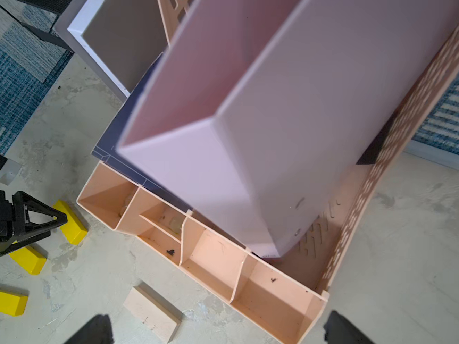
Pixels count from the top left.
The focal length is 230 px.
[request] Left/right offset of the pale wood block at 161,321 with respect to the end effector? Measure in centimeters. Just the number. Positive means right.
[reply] -8
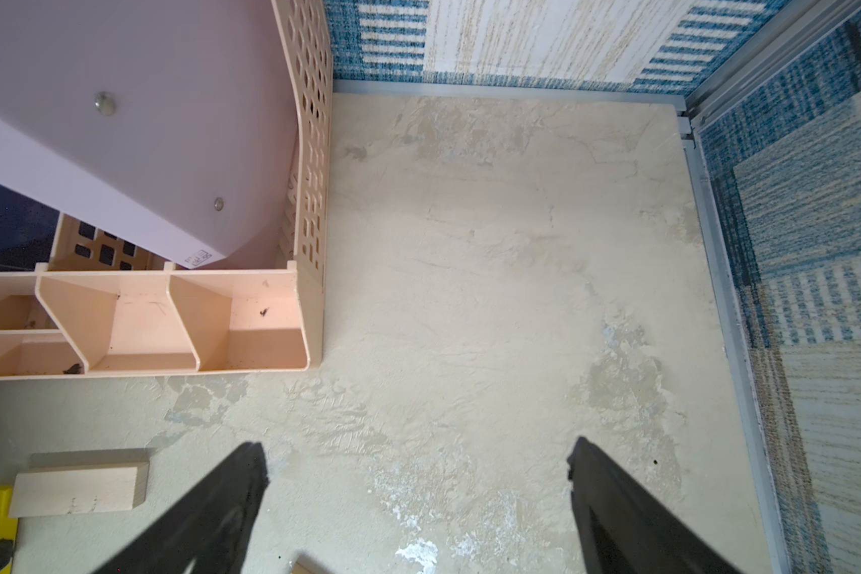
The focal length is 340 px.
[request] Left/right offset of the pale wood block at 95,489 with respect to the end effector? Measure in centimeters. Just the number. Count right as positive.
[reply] -25
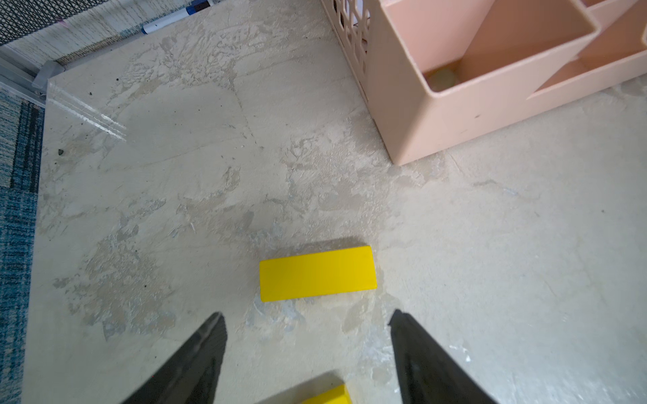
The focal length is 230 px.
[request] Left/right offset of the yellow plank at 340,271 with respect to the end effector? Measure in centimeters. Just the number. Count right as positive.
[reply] +2
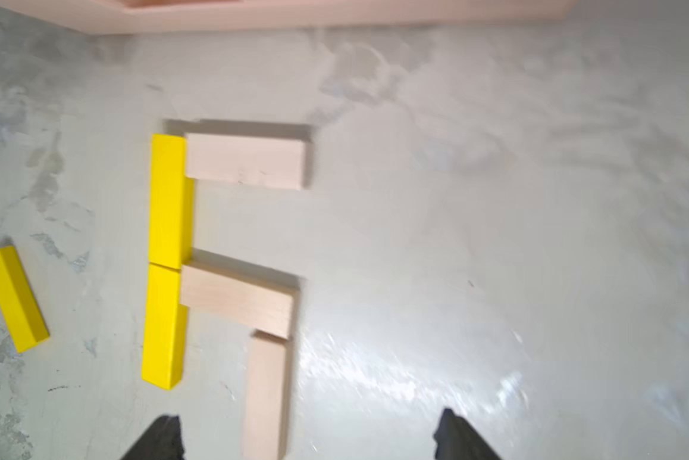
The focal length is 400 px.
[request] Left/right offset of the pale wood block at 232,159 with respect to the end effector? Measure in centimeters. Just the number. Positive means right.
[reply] -5
